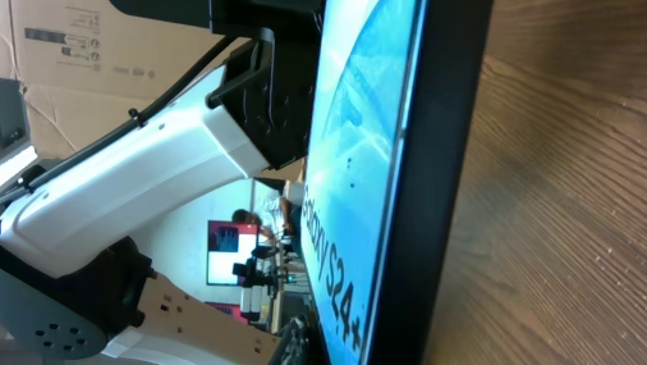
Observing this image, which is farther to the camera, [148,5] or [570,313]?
[570,313]

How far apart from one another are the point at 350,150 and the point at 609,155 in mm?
250

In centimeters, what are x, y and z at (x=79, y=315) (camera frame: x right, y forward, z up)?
(-18.1, 31.1, -9.9)

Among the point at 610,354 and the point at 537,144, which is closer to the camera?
the point at 610,354

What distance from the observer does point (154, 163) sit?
257mm

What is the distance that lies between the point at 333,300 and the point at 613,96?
262 millimetres

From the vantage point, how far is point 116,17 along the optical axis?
78.7cm

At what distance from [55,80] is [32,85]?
3.9 centimetres

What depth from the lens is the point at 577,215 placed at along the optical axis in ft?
0.884

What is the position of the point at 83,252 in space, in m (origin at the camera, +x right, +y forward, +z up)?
(-0.171, 0.300, -0.050)

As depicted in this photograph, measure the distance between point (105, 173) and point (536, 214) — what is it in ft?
0.998

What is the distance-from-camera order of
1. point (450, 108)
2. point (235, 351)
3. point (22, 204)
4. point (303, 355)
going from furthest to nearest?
point (235, 351) → point (22, 204) → point (303, 355) → point (450, 108)

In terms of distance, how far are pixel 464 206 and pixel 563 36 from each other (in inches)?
7.14

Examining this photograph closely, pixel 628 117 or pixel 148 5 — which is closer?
pixel 148 5

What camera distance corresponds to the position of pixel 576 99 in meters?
0.280

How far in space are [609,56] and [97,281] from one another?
1.308ft

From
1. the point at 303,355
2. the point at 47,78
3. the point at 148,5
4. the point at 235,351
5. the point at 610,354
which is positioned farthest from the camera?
the point at 47,78

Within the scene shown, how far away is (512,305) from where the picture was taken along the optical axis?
0.328m

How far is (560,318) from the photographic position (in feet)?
0.903

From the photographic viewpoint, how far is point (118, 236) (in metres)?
0.294

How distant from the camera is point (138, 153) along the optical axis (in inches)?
10.03

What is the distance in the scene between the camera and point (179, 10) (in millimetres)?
205

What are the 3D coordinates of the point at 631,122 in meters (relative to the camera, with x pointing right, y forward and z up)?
(0.180, 0.235, 0.035)
